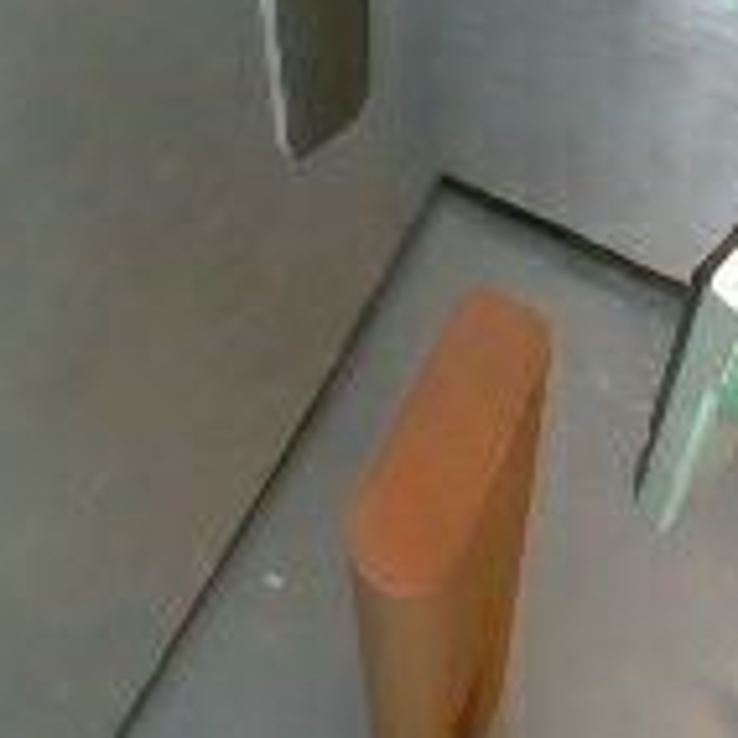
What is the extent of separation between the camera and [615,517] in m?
0.331

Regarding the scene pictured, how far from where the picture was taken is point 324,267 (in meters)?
0.370

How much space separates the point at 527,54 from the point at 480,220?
2.55 inches

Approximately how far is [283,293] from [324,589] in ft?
0.319

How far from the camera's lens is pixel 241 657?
312 millimetres

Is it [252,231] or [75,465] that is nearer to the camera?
[75,465]

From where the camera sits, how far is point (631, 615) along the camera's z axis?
1.015 feet

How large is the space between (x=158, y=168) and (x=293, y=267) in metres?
0.065

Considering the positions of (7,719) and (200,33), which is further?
(200,33)

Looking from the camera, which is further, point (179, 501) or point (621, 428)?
point (621, 428)

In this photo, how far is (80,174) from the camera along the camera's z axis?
305 mm

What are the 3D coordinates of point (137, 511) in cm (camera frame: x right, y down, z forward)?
(-8.5, 4.0, 30.5)

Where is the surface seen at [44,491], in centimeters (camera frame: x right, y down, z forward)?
(-11.1, 3.2, 28.6)

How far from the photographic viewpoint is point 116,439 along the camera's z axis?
0.303 m

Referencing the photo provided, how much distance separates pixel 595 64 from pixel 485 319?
9.56 inches

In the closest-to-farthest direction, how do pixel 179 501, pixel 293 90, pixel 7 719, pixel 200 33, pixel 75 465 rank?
pixel 293 90 → pixel 7 719 → pixel 75 465 → pixel 179 501 → pixel 200 33

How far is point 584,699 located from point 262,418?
15.4cm

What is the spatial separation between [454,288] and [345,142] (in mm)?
73

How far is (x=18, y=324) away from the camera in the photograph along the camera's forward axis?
287 millimetres

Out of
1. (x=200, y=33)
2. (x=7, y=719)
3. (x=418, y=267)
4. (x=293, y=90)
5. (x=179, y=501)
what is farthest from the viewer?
(x=418, y=267)

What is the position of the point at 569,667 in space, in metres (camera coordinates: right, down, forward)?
(0.076, 0.085, 0.301)

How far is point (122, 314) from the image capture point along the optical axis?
1.016 ft

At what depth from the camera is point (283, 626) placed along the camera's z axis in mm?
317
